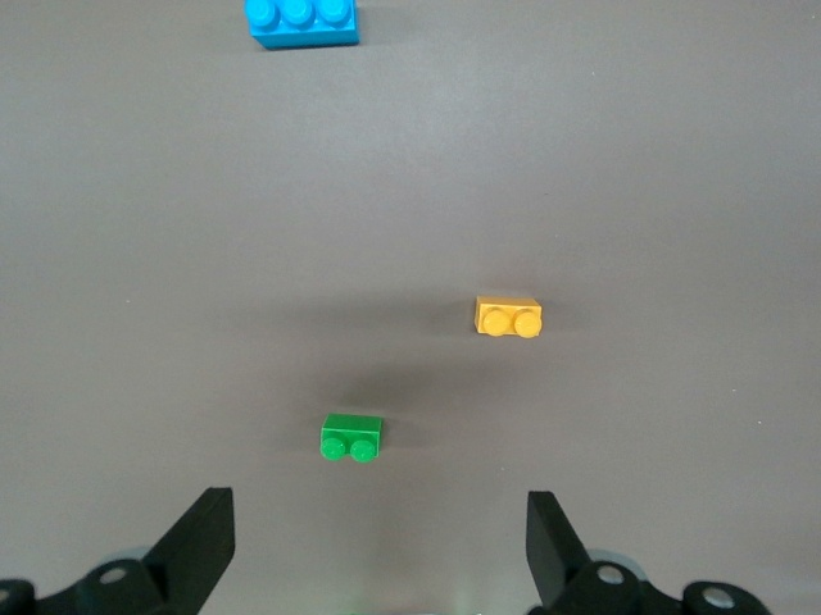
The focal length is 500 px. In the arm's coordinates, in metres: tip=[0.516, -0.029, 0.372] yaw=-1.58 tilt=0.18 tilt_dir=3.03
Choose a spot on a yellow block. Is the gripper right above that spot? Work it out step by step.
Yellow block: at (500, 314)
Where the gripper would land: (411, 277)
Offset right in the image ≈ 0.088 m
Offset up in the image ≈ -0.030 m
Image right, in the arm's axes = (cos(yaw), sin(yaw)) = (cos(-1.58), sin(-1.58)) = (-0.009, -1.000)
Image up, in the arm's axes = (-sin(yaw), cos(yaw)) = (1.000, -0.009)
Move = offset right × image right + offset up × image up = 0.088 × (-0.009, -1.000) + (-0.030) × (1.000, -0.009) = (-0.031, -0.088) m
Goal = tip + move = (0.516, -0.029) + (-0.031, -0.088) = (0.485, -0.117) m
Length of the move = √((-0.031)² + (-0.088)²) = 0.093 m
Lined up (within 0.02 m)? 0.093 ≥ 0.02, so no
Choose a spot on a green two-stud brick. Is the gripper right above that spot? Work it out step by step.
Green two-stud brick: at (349, 434)
Where the gripper would land: (411, 277)
Offset right in the image ≈ -0.069 m
Offset up in the image ≈ -0.162 m
Image right, in the arm's axes = (cos(yaw), sin(yaw)) = (cos(-1.58), sin(-1.58)) = (-0.009, -1.000)
Image up, in the arm's axes = (-sin(yaw), cos(yaw)) = (1.000, -0.009)
Move = offset right × image right + offset up × image up = -0.069 × (-0.009, -1.000) + (-0.162) × (1.000, -0.009) = (-0.161, 0.070) m
Goal = tip + move = (0.516, -0.029) + (-0.161, 0.070) = (0.355, 0.041) m
Length of the move = √((-0.161)² + 0.070²) = 0.176 m
Lined up (within 0.02 m)? 0.176 ≥ 0.02, so no
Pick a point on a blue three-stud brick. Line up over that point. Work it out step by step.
Blue three-stud brick: at (280, 24)
Where the gripper would land: (411, 277)
Offset right in the image ≈ -0.110 m
Offset up in the image ≈ 0.236 m
Image right, in the arm's axes = (cos(yaw), sin(yaw)) = (cos(-1.58), sin(-1.58)) = (-0.009, -1.000)
Image up, in the arm's axes = (-sin(yaw), cos(yaw)) = (1.000, -0.009)
Move = offset right × image right + offset up × image up = -0.110 × (-0.009, -1.000) + 0.236 × (1.000, -0.009) = (0.237, 0.108) m
Goal = tip + move = (0.516, -0.029) + (0.237, 0.108) = (0.753, 0.079) m
Length of the move = √(0.237² + 0.108²) = 0.260 m
Lined up before the move (within 0.02 m)? 0.260 ≥ 0.02, so no
